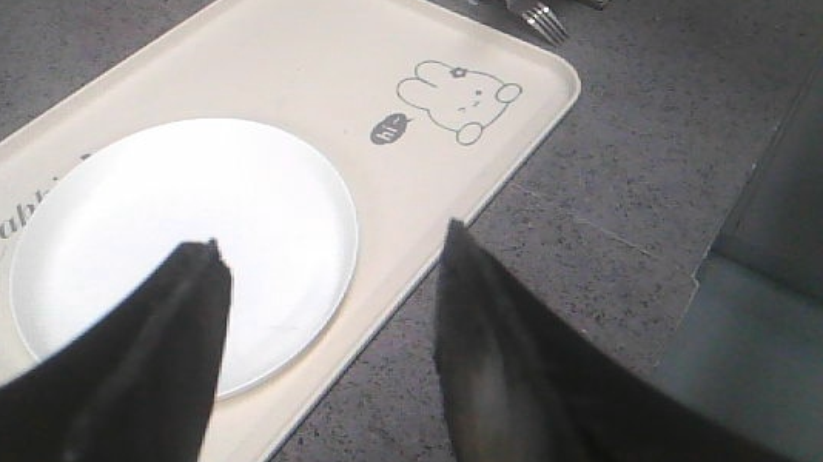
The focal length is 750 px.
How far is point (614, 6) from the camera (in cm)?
56.3
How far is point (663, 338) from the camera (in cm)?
37.4
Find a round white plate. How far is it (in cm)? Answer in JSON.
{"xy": [241, 184], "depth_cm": 45.1}
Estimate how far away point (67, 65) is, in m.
0.549
